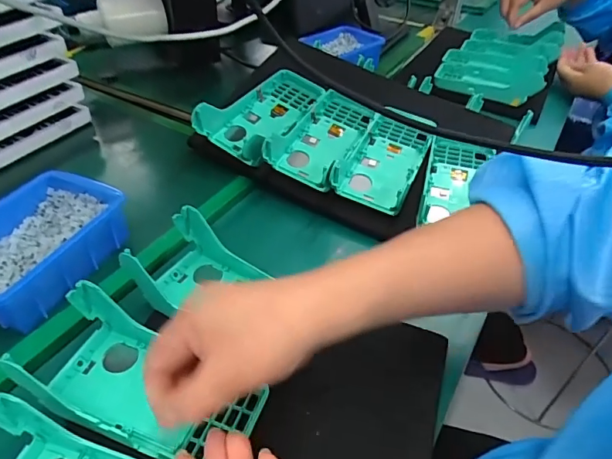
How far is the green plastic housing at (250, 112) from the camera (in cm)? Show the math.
Endpoints: (289, 70), (219, 147)
Physical size: about 12.9 cm
Size in the image = sqrt((289 - 219)^2 + (147 - 70)^2) = 104 px
Focal length: about 450 px
Depth = focal length * physical size / size in the image = 450 * 12.9 / 104 = 55.8 cm
